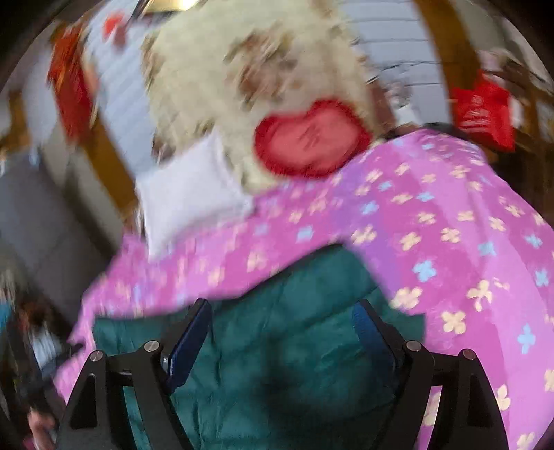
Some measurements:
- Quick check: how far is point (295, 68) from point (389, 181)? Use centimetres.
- Approximately 57.9 cm
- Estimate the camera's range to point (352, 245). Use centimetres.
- Approximately 36.9 cm
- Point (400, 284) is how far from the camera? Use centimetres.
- Approximately 26.8 cm
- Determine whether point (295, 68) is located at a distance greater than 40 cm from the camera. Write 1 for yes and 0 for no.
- 1
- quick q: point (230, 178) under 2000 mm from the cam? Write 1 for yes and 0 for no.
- 1
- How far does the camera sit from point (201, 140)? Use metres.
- Approximately 0.744 m
